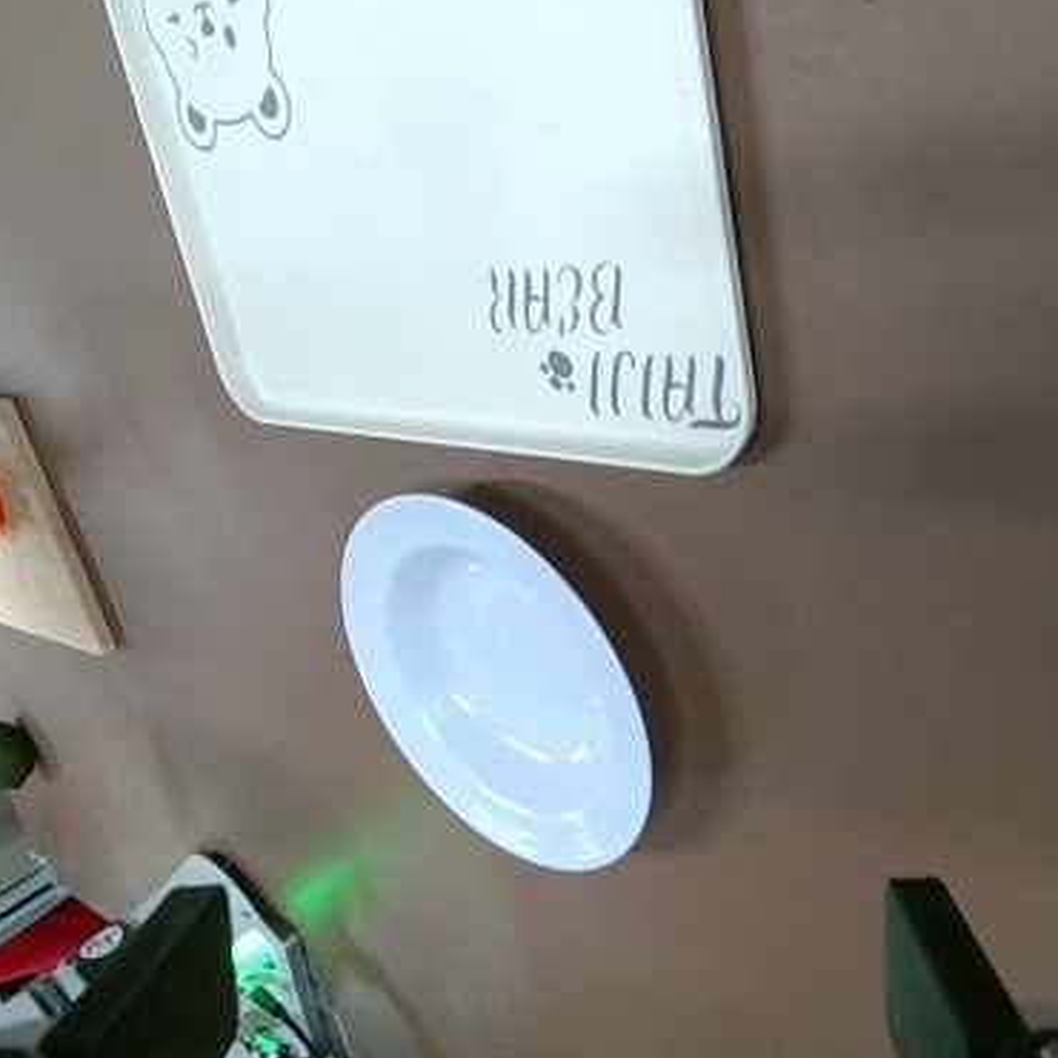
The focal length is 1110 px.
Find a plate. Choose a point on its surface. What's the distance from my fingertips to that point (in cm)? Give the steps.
Where the fingertips would meet: at (563, 896), depth ~ 16.4 cm
Plate: at (496, 679), depth ~ 61.0 cm
Forward = object depth - fingertip depth = 61.0 - 16.4 = 44.6 cm
Right of the fingertips ~ -6.6 cm
Down from the fingertips ~ 4.2 cm
Distance = sqrt(forward**2 + right**2 + down**2) = sqrt(44.6**2 + (-6.6)**2 + 4.2**2) = 45.3 cm
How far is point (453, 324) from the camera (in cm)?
52.5
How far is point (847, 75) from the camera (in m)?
0.36
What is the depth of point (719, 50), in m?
0.38
